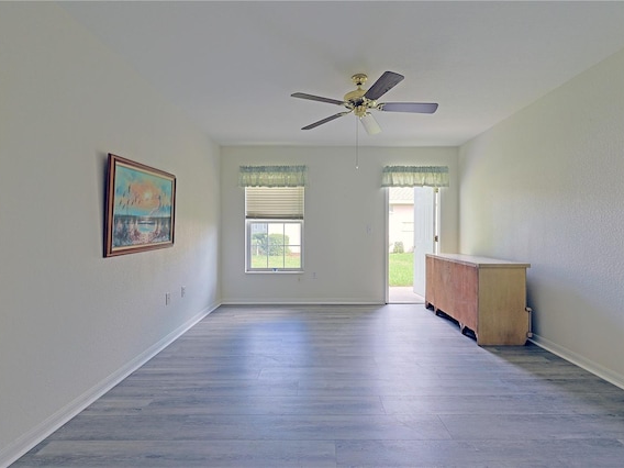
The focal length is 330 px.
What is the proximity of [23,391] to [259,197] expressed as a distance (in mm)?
3897

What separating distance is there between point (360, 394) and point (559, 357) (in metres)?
2.00

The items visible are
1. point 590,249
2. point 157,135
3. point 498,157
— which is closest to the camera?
point 590,249

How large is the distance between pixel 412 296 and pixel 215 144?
13.7ft

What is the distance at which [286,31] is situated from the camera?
2187mm

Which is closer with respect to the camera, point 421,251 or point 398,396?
point 398,396

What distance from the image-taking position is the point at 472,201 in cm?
483

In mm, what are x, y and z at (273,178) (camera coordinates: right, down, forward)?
(-604, -865, 5214)

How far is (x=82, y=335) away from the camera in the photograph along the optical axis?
2.22m

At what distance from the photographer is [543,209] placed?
3.28m

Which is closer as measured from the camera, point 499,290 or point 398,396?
point 398,396

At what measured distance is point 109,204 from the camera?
7.96 ft

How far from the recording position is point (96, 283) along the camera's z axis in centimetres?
235

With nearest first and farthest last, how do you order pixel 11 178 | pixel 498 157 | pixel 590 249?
pixel 11 178, pixel 590 249, pixel 498 157

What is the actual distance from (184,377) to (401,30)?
302 cm

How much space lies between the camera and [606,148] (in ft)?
8.37

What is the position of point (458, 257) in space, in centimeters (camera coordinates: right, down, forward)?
(186, 30, 418)

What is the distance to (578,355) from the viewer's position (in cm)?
284

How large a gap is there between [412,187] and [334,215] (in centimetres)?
130

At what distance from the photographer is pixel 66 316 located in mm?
2079

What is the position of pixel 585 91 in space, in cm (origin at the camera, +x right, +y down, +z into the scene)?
(228, -119, 274)

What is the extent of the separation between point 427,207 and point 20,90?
5172 mm

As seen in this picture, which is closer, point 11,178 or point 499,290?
point 11,178
